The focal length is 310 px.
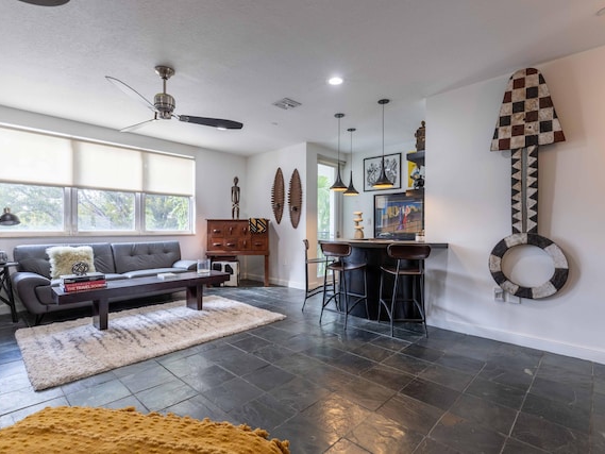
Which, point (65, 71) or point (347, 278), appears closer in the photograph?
point (65, 71)

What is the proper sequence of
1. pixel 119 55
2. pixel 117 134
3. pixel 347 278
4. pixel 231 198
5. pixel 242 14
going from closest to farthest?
pixel 242 14 → pixel 119 55 → pixel 347 278 → pixel 117 134 → pixel 231 198

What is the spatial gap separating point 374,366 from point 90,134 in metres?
4.97

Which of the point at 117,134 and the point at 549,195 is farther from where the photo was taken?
the point at 117,134

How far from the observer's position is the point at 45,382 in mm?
2146

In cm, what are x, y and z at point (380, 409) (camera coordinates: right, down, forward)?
(48, 114, 191)

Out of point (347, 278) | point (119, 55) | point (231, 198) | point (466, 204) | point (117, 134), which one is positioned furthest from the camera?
point (231, 198)

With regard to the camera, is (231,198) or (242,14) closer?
(242,14)

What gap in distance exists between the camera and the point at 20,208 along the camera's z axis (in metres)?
4.10

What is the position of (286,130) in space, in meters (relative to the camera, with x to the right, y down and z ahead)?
(-0.25, -1.53, 4.85)

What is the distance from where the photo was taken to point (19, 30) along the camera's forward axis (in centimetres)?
235

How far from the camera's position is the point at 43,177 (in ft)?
13.8

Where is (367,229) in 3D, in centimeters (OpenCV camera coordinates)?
(129, 4, 614)

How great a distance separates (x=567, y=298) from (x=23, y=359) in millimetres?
4675

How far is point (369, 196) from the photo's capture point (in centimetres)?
610

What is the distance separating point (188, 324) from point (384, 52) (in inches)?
132

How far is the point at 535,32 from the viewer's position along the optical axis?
7.90 ft

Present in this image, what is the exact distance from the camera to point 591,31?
94.5 inches

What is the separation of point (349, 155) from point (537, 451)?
18.3 feet

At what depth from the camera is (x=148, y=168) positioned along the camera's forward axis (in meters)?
5.30

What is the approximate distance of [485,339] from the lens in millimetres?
3108

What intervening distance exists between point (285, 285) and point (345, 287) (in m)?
2.19

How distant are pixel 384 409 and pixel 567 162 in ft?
8.78
